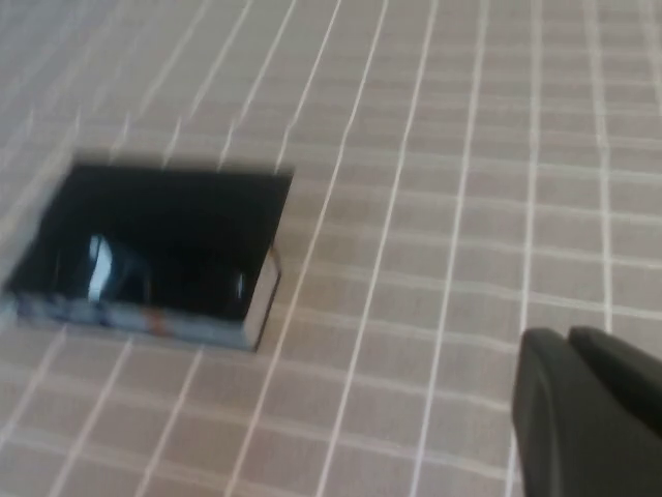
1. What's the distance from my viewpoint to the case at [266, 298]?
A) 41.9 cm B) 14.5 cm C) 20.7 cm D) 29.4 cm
A
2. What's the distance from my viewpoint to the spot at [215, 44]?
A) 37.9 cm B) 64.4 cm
B
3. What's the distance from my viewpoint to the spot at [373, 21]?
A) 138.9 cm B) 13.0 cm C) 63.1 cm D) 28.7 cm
C
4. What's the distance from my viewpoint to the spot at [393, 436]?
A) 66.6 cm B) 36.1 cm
B
